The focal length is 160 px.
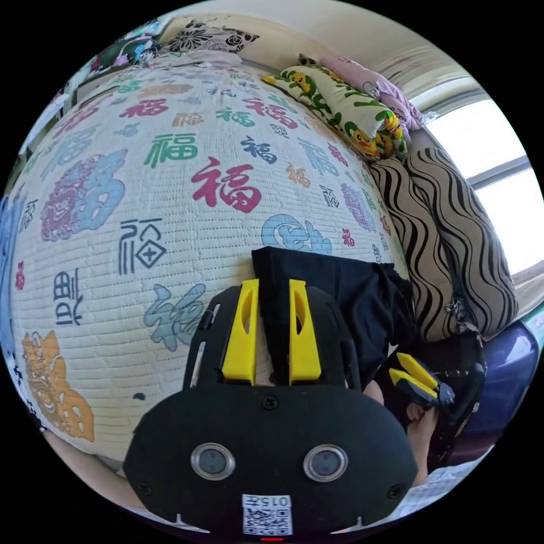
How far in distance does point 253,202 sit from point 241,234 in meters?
0.07

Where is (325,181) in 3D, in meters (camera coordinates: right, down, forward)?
(0.151, -0.277, 0.401)

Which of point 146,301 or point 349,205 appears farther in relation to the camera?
point 349,205

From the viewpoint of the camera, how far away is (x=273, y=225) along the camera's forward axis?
26.8 cm

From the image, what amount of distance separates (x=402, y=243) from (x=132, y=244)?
1.04 meters

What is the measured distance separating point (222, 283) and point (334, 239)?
0.878ft

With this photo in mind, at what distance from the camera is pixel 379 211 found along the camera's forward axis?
2.075 ft

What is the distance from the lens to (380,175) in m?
0.72

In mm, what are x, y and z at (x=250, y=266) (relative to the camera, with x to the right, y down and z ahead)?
(-34, -15, 231)

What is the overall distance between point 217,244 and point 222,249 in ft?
0.04

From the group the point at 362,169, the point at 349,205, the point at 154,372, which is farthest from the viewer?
the point at 362,169

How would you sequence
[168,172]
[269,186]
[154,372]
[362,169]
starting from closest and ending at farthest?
1. [154,372]
2. [168,172]
3. [269,186]
4. [362,169]

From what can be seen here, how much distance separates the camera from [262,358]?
21.1 cm

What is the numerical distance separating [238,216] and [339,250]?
23.8cm

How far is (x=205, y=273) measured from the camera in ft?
0.65

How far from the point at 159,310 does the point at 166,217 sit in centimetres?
12.5

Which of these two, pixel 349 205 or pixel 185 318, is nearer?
pixel 185 318

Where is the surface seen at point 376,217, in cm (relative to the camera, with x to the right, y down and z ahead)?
(44.2, -25.0, 57.2)

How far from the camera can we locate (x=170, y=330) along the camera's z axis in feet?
0.54

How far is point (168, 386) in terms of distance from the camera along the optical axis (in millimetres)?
143

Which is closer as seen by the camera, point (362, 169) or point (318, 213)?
point (318, 213)

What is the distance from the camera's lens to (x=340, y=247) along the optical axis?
13.94 inches

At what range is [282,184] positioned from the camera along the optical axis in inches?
11.94
